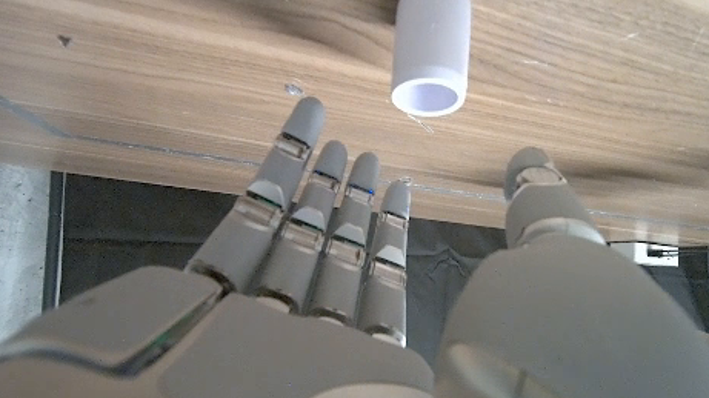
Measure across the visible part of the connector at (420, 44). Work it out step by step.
Real size ~ 3.1 cm
Edges: (393, 42), (469, 48)
Size in pixels = sqrt((469 - 393)**2 + (48 - 42)**2) = 76 px
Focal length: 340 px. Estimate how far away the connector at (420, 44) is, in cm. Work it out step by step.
Depth = focal length * real size / size in pixels = 340 * 3.1 / 76 = 13.9 cm
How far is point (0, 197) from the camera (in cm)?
58.6
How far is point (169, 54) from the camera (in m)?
0.22
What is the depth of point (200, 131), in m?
0.35
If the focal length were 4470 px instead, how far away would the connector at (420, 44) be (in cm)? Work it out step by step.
Depth = focal length * real size / size in pixels = 4470 * 3.1 / 76 = 182.3 cm
